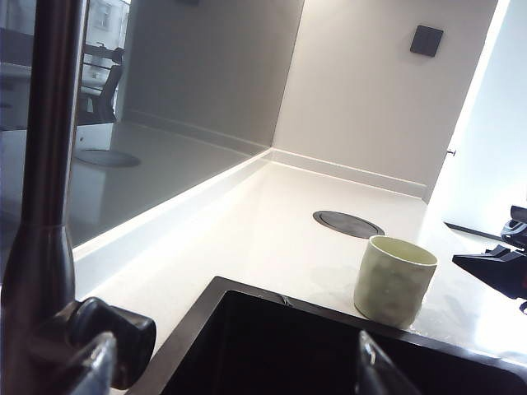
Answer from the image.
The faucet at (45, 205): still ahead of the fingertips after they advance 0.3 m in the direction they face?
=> No
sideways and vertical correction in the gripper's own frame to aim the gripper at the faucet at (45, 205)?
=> Left by 119 mm, then down by 27 mm
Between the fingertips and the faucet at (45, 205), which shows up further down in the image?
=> The fingertips
